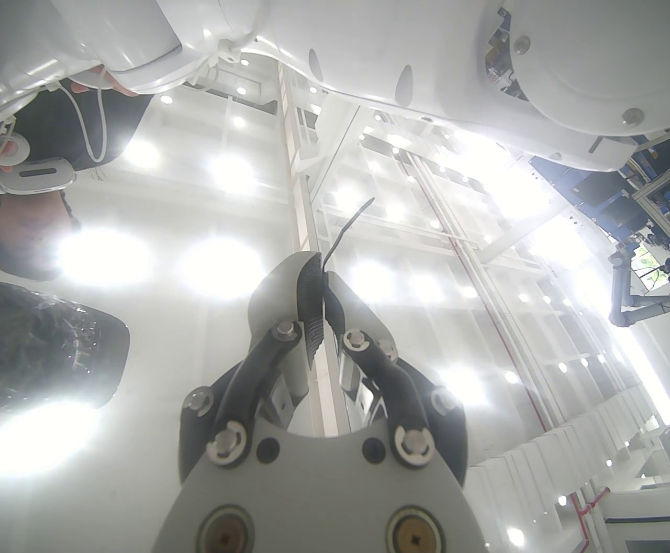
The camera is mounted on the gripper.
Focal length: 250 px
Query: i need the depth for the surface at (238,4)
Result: 22 cm
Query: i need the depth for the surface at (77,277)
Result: 223 cm
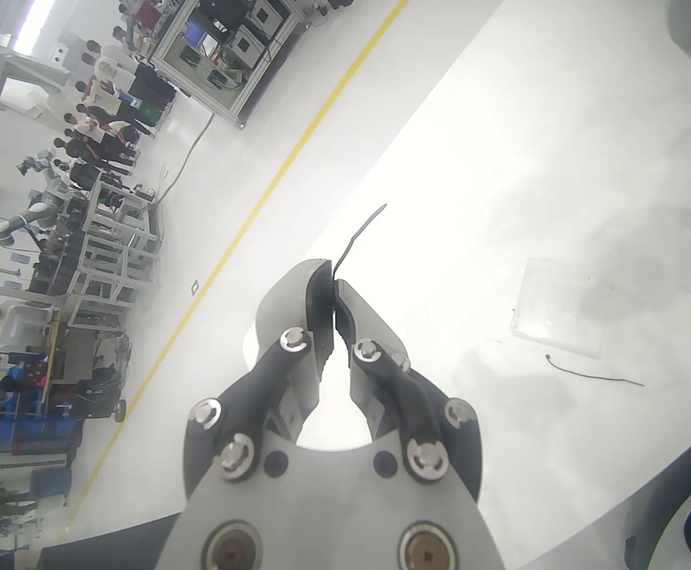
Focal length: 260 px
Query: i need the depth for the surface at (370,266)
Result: 49 cm
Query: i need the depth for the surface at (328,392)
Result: 48 cm
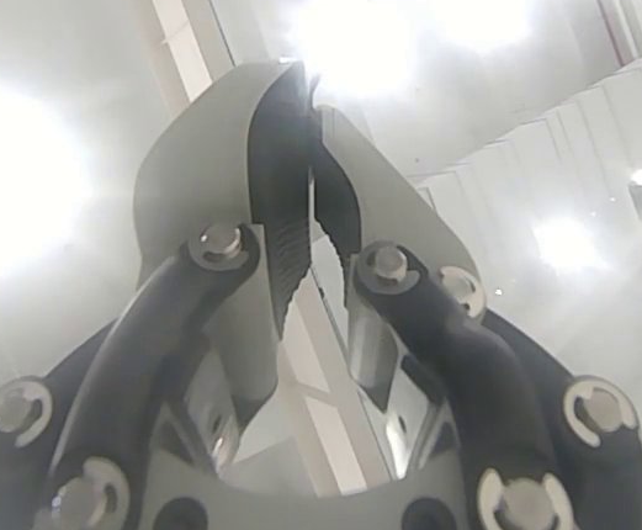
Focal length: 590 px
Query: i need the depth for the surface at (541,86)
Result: 643 cm
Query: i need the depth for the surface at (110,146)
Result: 511 cm
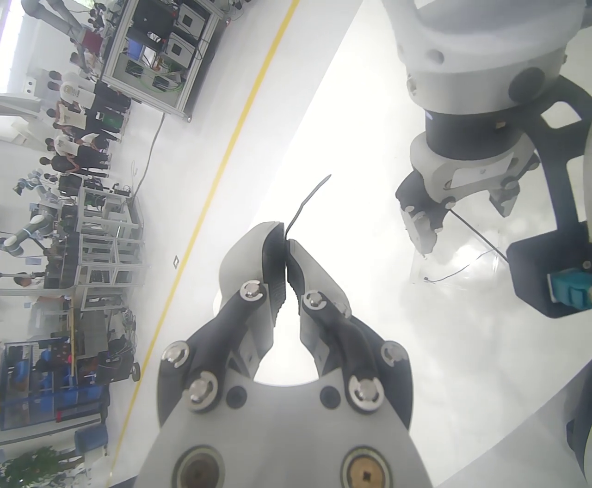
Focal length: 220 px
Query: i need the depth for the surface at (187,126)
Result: 276 cm
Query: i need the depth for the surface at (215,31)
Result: 245 cm
